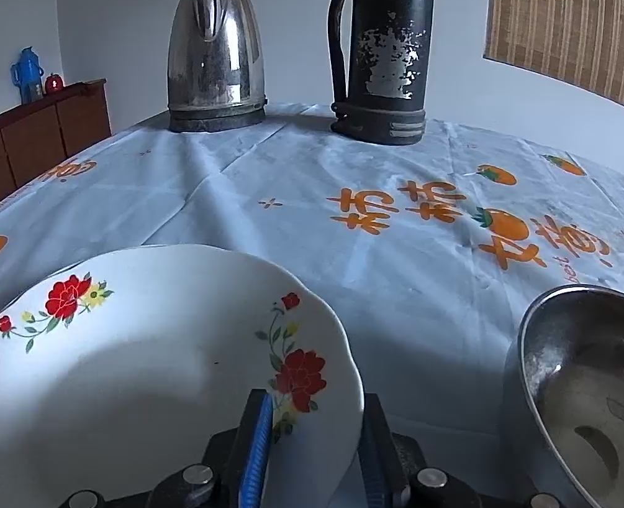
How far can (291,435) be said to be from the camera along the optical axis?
4.41 inches

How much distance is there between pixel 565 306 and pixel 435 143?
429mm

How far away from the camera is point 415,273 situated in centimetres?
24.9

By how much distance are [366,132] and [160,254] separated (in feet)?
1.257

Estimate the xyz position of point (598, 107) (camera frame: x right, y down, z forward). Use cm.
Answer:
(132.2, -74.3, 132.1)

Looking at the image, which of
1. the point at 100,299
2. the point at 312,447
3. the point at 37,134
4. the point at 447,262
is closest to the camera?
the point at 312,447

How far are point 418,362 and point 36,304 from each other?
19.6 centimetres

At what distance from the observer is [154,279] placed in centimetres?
17.6

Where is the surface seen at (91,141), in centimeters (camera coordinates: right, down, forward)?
(-137.4, -75.4, 205.4)

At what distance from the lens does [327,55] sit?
64.33 inches

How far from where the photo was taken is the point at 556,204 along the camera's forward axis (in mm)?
380

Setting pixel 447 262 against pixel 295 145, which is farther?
pixel 295 145

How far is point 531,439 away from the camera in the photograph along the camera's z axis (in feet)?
0.294

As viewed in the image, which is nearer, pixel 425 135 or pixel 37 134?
pixel 425 135

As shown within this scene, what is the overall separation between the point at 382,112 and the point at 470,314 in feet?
1.118

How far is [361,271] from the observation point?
0.248 m

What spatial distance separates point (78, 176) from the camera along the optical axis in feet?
1.361

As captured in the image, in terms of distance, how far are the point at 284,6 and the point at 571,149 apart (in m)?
1.501

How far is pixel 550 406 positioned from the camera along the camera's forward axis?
13.7cm

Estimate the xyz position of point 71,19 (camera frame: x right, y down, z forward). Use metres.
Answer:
(-1.560, -1.629, 1.806)

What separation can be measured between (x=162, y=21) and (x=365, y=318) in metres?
2.201

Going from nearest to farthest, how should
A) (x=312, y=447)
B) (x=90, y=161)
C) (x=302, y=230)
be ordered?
(x=312, y=447)
(x=302, y=230)
(x=90, y=161)

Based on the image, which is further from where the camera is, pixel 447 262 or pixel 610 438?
pixel 447 262
